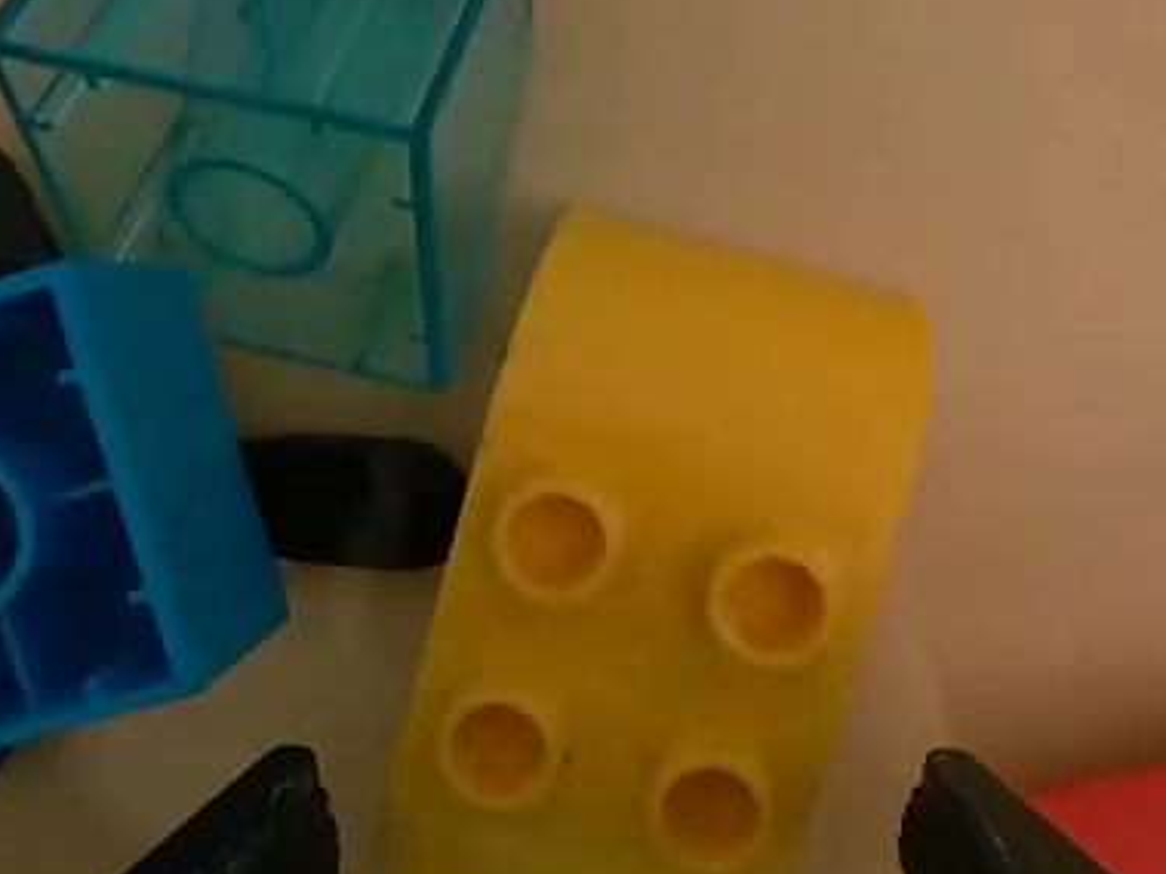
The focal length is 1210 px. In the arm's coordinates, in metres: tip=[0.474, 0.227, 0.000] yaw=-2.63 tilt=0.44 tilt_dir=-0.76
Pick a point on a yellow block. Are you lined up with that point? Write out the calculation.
Yellow block: pixel (629, 650)
Spot straight below the gripper: (613, 816)
Error right in the image ~ 0.002 m
Error up in the image ~ 0.015 m
Image right, in the arm's axes = (cos(yaw), sin(yaw)) = (cos(-2.63), sin(-2.63)) = (-0.872, -0.490)
Image up, in the arm's axes = (-sin(yaw), cos(yaw)) = (0.490, -0.872)
Move = error right * image right + error up * image up = 0.002 * (-0.872, -0.490) + 0.015 * (0.490, -0.872) = (0.006, -0.014) m
New position = tip + move = (0.474, 0.227) + (0.006, -0.014) = (0.480, 0.213) m
Distance to move = sqrt(0.006**2 + (-0.014)**2) = 0.015 m
Lined up (within 0.02 m)? 0.015 < 0.02, so yes
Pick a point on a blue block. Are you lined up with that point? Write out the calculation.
Blue block: pixel (10, 524)
Spot straight below the gripper: (613, 816)
Error right in the image ~ -0.045 m
Error up in the image ~ 0.024 m
Image right, in the arm's axes = (cos(yaw), sin(yaw)) = (cos(-2.63), sin(-2.63)) = (-0.872, -0.490)
Image up, in the arm's axes = (-sin(yaw), cos(yaw)) = (0.490, -0.872)
Move = error right * image right + error up * image up = -0.045 * (-0.872, -0.490) + 0.024 * (0.490, -0.872) = (0.051, 0.001) m
New position = tip + move = (0.474, 0.227) + (0.051, 0.001) = (0.525, 0.228) m
Distance to move = sqrt(0.051**2 + 0.001**2) = 0.051 m
Lined up (within 0.02 m)? 0.051 >= 0.02, so no
